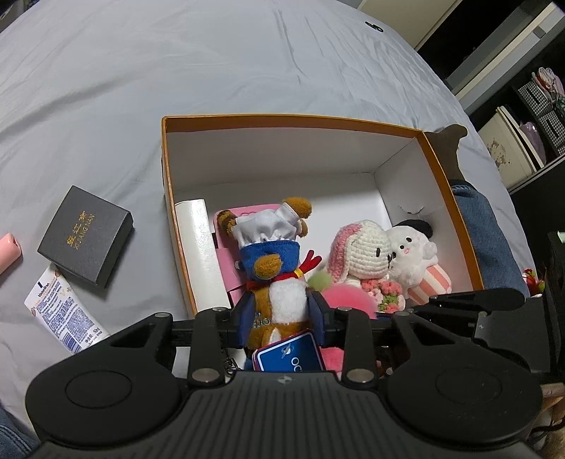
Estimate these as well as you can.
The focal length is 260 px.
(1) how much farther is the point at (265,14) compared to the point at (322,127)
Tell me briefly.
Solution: 27.7 cm farther.
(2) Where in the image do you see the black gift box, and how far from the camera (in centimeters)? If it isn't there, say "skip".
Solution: (85,235), 17.8 cm
